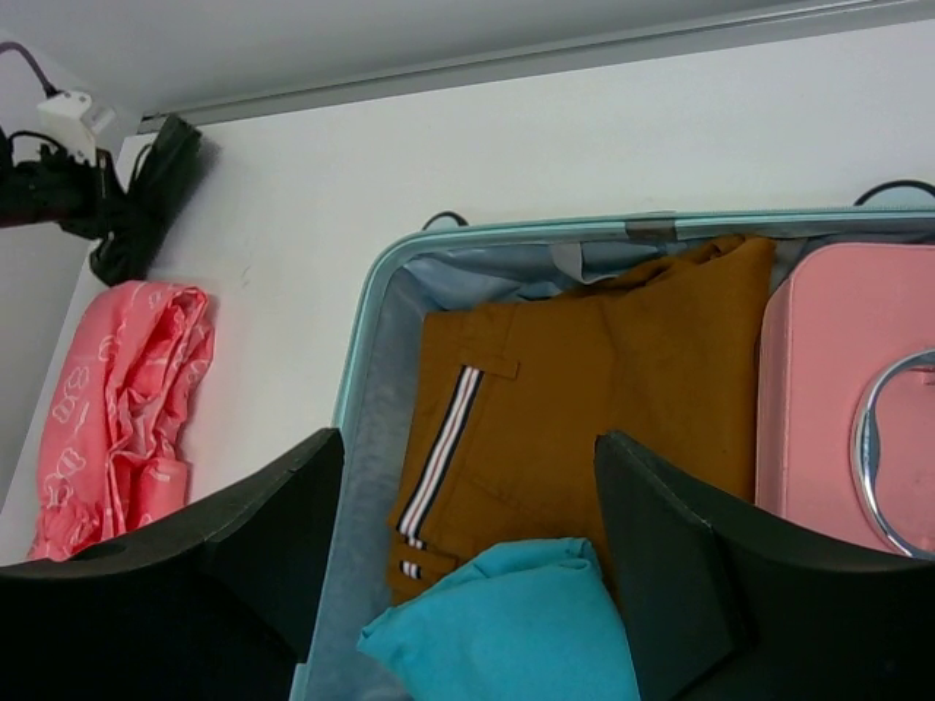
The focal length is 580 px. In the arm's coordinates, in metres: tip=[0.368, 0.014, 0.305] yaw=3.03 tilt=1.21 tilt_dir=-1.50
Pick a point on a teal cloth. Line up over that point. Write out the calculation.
Teal cloth: at (512, 621)
Going straight down, the gripper lands at: (660, 503)
Error right in the picture ≈ -0.085 m
Error up in the picture ≈ -0.073 m
Picture right, in the arm's axes = (cos(yaw), sin(yaw)) = (cos(3.03), sin(3.03)) = (-0.994, 0.111)
Picture up, in the arm's axes = (-sin(yaw), cos(yaw)) = (-0.111, -0.994)
Move = error right × picture right + error up × picture up = -0.085 × (-0.994, 0.111) + (-0.073) × (-0.111, -0.994) = (0.093, 0.063) m
Target = tip + move = (0.368, 0.014) + (0.093, 0.063) = (0.461, 0.077) m
Length of the move = √(0.093² + 0.063²) = 0.112 m
Already lined up (within 0.02 m)? 0.112 ≥ 0.02, so no
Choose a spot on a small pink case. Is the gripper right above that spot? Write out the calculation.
Small pink case: at (826, 395)
Going straight down, the gripper lands at: (660, 503)
Error right in the picture ≈ 0.100 m
Error up in the picture ≈ 0.034 m
Picture right, in the arm's axes = (cos(yaw), sin(yaw)) = (cos(3.03), sin(3.03)) = (-0.994, 0.111)
Picture up, in the arm's axes = (-sin(yaw), cos(yaw)) = (-0.111, -0.994)
Move = error right × picture right + error up × picture up = 0.100 × (-0.994, 0.111) + 0.034 × (-0.111, -0.994) = (-0.103, -0.023) m
Target = tip + move = (0.368, 0.014) + (-0.103, -0.023) = (0.265, -0.009) m
Length of the move = √((-0.103)² + (-0.023)²) = 0.106 m
Lined up (within 0.02 m)? 0.106 ≥ 0.02, so no
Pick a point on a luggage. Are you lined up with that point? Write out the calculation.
Luggage: at (365, 329)
Going straight down, the gripper lands at: (660, 503)
Error right in the picture ≈ -0.186 m
Error up in the picture ≈ 0.130 m
Picture right, in the arm's axes = (cos(yaw), sin(yaw)) = (cos(3.03), sin(3.03)) = (-0.994, 0.111)
Picture up, in the arm's axes = (-sin(yaw), cos(yaw)) = (-0.111, -0.994)
Move = error right × picture right + error up × picture up = -0.186 × (-0.994, 0.111) + 0.130 × (-0.111, -0.994) = (0.170, -0.150) m
Target = tip + move = (0.368, 0.014) + (0.170, -0.150) = (0.538, -0.136) m
Length of the move = √(0.170² + (-0.150)²) = 0.227 m
Lined up (within 0.02 m)? 0.227 ≥ 0.02, so no
